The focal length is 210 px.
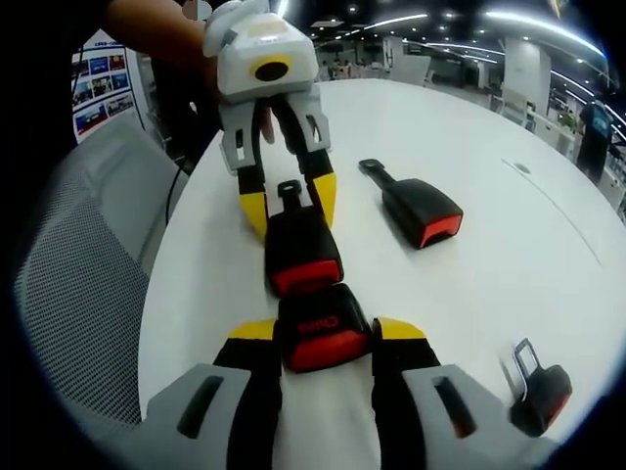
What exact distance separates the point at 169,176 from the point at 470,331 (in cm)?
45.9

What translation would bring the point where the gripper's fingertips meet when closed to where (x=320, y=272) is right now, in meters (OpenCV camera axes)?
(-0.004, -0.035, 0.007)

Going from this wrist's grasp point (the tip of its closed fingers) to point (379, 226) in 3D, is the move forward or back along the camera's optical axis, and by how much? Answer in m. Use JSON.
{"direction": "forward", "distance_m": 0.062}

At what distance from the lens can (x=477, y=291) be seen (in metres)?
0.124

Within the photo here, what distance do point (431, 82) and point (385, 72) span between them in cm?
131.9

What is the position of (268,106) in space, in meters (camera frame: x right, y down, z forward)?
(-0.049, -0.120, 0.169)

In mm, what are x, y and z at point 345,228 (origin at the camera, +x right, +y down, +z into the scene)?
(24, -2, 191)

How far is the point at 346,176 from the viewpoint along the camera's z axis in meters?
0.257

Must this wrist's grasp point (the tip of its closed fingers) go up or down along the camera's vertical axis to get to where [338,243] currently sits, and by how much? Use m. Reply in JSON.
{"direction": "up", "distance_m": 0.051}

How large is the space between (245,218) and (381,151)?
0.760 feet

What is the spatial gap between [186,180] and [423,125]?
52.8 cm

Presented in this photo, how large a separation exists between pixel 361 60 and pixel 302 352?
6380 mm

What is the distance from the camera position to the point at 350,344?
0.098 m

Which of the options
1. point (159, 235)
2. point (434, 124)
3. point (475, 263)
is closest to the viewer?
point (475, 263)

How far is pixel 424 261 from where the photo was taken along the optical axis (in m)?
0.153

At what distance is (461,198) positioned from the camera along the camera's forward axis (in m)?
0.205

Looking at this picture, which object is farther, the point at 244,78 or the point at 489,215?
the point at 489,215

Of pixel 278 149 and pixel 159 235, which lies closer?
pixel 159 235

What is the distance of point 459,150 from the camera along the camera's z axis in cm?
30.3

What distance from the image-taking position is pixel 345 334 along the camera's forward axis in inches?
3.84

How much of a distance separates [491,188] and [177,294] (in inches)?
15.75

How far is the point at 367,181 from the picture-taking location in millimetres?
245

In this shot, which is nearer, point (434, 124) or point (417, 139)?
point (417, 139)

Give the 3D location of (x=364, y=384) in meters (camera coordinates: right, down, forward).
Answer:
(0.026, 0.091, 0.096)

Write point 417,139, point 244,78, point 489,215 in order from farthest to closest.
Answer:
1. point 417,139
2. point 489,215
3. point 244,78

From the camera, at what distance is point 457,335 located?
4.13 inches

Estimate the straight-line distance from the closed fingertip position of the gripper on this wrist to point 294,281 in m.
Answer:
0.036
